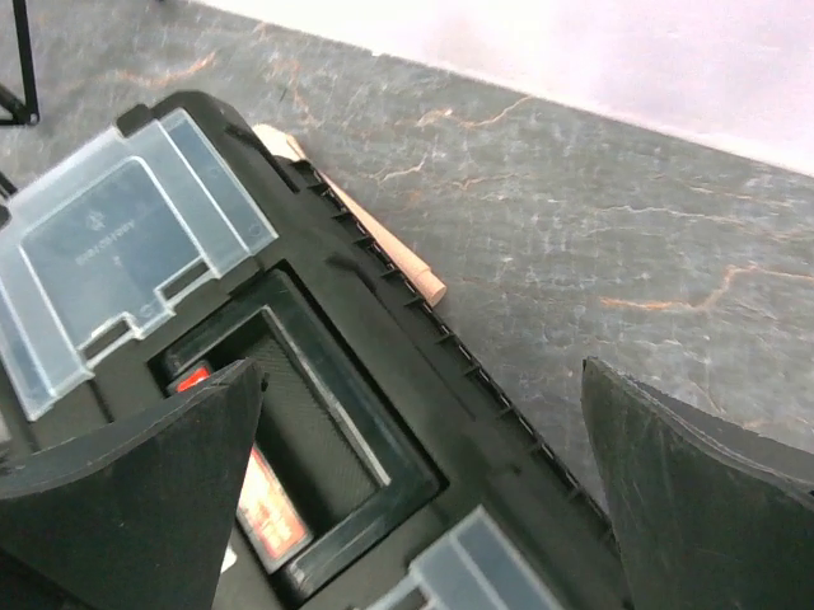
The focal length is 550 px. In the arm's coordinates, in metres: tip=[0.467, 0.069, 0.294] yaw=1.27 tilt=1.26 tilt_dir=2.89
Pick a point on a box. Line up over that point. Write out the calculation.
Box: pixel (106, 248)
Going straight down, the gripper lands at: (447, 418)
Error right in the image ≈ -0.168 m
Error up in the image ≈ 0.086 m
Image right, in the arm's axes = (cos(yaw), sin(yaw)) = (cos(1.27), sin(1.27)) = (0.296, 0.955)
Image up, in the arm's axes = (-sin(yaw), cos(yaw)) = (-0.955, 0.296)
Move = error right × image right + error up × image up = -0.168 × (0.296, 0.955) + 0.086 × (-0.955, 0.296) = (-0.132, -0.135) m
New position = tip + move = (0.467, 0.069) + (-0.132, -0.135) = (0.335, -0.066) m
Length of the move = √((-0.132)² + (-0.135)²) = 0.189 m
Lined up before moving (within 0.02 m)? 0.189 ≥ 0.02, so no
